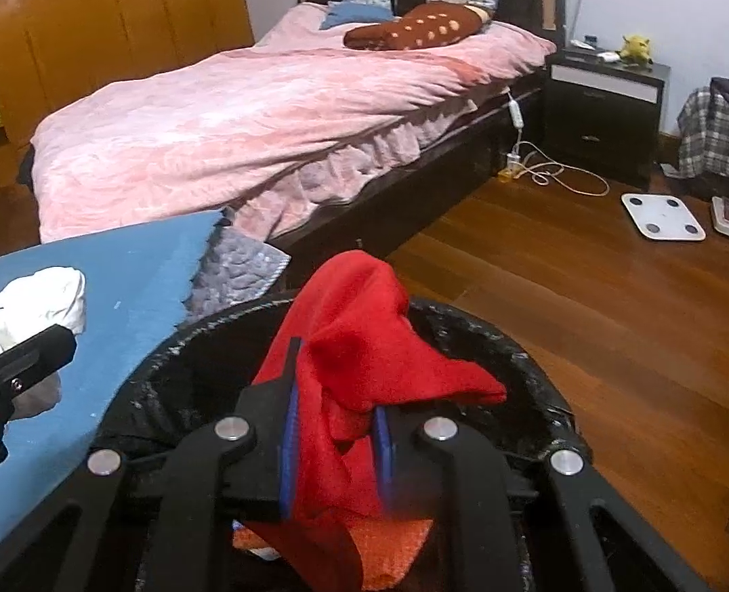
1. Does the spot at pixel (390, 193) sit beyond the 240 cm mark from the camera? Answer yes or no.
no
2. Tell me how far into the scene the spot at pixel (417, 431) sits, measured from the camera. (Unit: centimetres) Just the number.
8.1
3. Could you estimate how far the spot at pixel (344, 287) is from the camera, in centimetres? Just the number.
11.1
4. checking depth order, the spot at pixel (42, 94) or the spot at pixel (412, 127) nearer the camera?
spot at pixel (412, 127)
5. Tell me how far into the scene the spot at pixel (669, 250) sits, measured from the camera. (Unit: centimetres) Just the number.
109.6
6. Quick sanity check: the spot at pixel (518, 502) more than 20 cm out from the camera? Answer yes or no.
no
